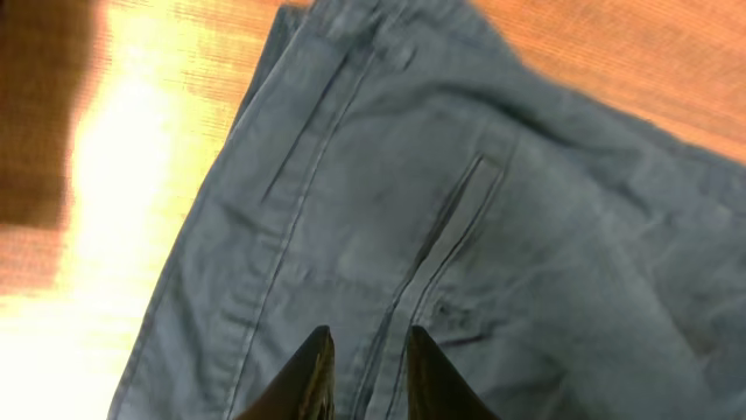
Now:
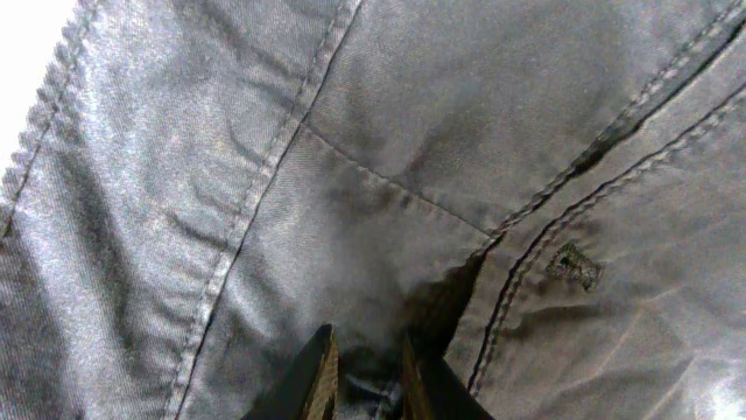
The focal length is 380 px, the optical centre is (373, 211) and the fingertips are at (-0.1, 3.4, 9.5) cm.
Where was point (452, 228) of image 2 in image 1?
[367, 295]
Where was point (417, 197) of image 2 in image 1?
[344, 280]
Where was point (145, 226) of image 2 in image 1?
[210, 318]
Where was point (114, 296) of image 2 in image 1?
[195, 358]
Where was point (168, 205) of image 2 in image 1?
[221, 306]
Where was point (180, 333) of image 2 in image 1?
[228, 375]
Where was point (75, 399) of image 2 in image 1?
[177, 410]
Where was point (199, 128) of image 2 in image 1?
[235, 266]
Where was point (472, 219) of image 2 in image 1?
[377, 289]
